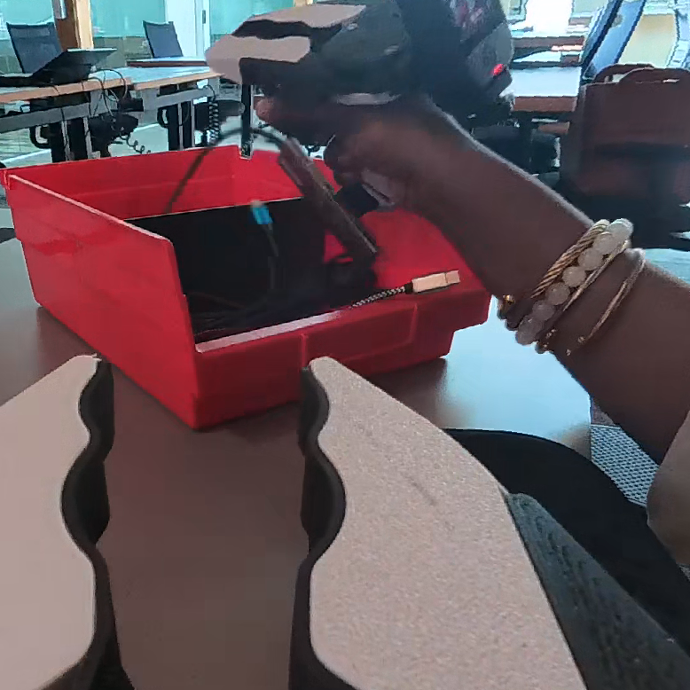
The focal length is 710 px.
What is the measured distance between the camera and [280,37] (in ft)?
1.49

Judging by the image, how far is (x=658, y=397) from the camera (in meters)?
0.36

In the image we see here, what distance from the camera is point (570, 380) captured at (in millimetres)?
453

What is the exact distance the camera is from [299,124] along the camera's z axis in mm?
438

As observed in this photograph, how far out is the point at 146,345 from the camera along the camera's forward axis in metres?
0.38

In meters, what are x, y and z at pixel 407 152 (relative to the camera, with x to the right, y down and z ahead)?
(0.027, -0.101, 0.411)

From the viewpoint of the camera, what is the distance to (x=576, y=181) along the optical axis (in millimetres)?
2168

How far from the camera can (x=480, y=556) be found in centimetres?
9.2

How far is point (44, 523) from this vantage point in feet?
0.29

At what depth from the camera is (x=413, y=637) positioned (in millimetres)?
77
